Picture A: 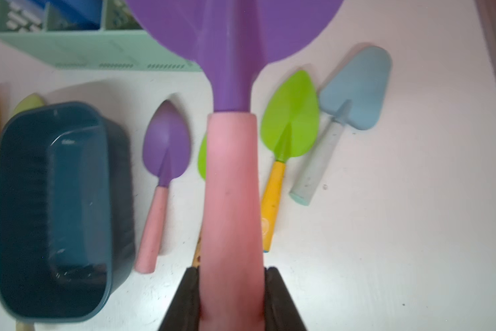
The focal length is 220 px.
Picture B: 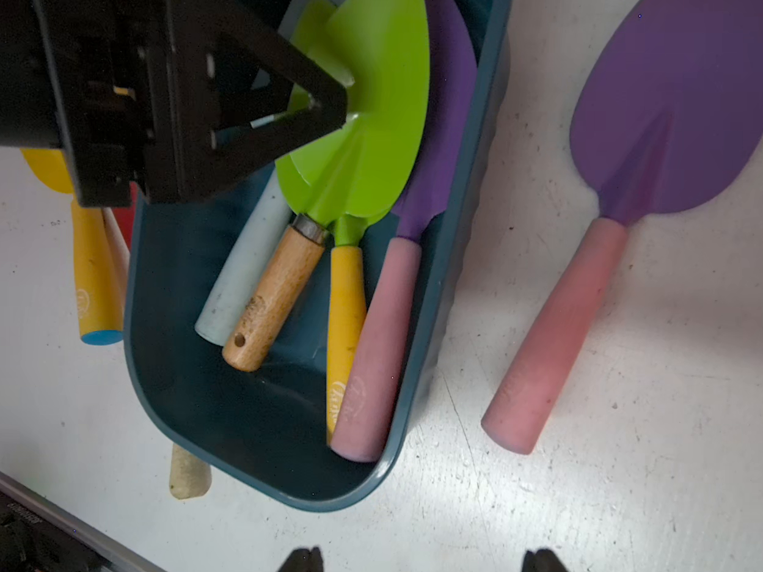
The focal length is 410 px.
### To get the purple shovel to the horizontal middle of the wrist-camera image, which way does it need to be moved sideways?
left

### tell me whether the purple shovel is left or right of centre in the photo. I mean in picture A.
left

